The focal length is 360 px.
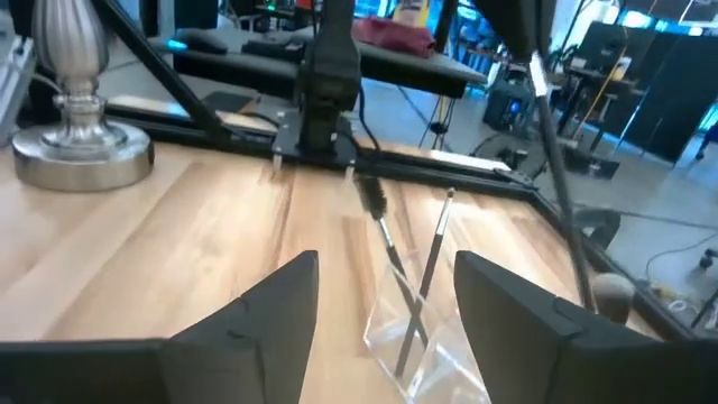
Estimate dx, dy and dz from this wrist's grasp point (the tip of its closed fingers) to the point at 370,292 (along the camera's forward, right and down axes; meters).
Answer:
(0.225, 0.003, 0.062)

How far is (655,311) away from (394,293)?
28.3 cm

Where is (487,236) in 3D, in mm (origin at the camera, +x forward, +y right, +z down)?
(473, 171, 41)

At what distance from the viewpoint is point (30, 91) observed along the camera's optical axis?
442mm

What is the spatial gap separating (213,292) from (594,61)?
185.92 inches

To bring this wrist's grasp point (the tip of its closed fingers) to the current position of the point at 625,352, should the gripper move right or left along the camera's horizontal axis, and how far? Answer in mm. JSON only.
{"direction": "right", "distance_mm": 27}

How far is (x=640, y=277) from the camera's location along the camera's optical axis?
2.185 meters

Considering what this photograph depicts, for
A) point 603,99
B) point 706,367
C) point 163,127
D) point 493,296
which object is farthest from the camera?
point 603,99

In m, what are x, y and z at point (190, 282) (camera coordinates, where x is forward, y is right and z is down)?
(0.298, -0.137, 0.064)

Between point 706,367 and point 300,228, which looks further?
point 300,228

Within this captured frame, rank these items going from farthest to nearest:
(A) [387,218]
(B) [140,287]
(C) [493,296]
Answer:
(A) [387,218] → (B) [140,287] → (C) [493,296]

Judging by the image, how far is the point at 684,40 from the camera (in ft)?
13.318

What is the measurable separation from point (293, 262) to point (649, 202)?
4.344 meters

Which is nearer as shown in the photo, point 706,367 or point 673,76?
point 706,367

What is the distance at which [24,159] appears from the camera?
35.9 centimetres

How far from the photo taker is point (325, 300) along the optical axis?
1.026 feet

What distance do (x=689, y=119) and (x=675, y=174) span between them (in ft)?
2.216

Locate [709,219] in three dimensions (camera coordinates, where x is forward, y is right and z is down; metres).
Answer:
(3.341, 3.282, 0.138)

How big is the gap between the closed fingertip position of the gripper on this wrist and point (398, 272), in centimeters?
14.0

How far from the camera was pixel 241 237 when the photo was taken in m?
0.364

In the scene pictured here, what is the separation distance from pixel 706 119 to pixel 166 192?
589.6cm

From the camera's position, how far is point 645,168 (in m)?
4.434

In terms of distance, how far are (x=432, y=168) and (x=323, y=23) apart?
0.287 m

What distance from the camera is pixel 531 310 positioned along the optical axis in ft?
0.228

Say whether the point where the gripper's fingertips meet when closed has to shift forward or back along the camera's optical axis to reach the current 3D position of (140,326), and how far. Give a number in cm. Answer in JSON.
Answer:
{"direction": "forward", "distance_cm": 14.5}

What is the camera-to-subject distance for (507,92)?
434.3cm

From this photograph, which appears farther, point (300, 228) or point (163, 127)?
point (163, 127)
